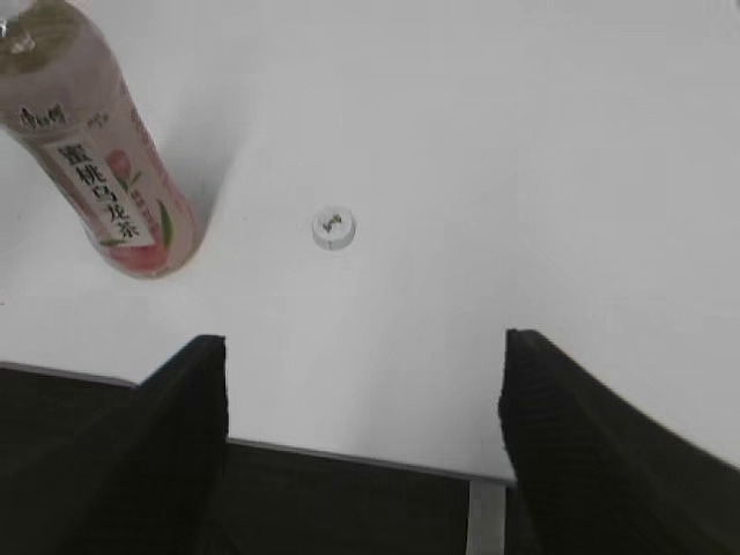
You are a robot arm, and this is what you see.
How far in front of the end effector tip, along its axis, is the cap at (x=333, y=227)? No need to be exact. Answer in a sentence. The fingertips would come level with the cap at (x=333, y=227) after a forward move of 27 cm.
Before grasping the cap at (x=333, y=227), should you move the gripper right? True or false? False.
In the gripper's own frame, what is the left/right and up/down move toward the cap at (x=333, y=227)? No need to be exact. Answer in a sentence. It's 2 cm left and 7 cm down in the gripper's frame.
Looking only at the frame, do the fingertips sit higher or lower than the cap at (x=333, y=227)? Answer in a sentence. In the frame, the fingertips appear lower than the cap at (x=333, y=227).
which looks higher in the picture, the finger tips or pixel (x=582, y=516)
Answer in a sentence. The finger tips are higher in the picture.
